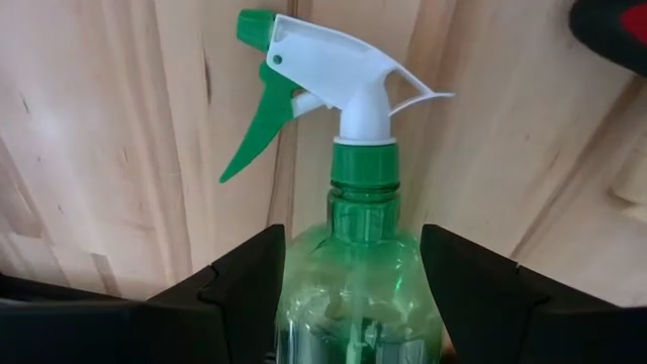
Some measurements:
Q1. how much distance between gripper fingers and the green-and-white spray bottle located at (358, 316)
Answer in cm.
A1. Around 4.9cm, I'd say.

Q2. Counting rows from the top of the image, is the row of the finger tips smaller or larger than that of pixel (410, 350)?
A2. The row number is smaller for the finger tips.

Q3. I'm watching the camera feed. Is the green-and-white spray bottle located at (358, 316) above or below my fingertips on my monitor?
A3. In the shot, the green-and-white spray bottle located at (358, 316) is below the fingertips.

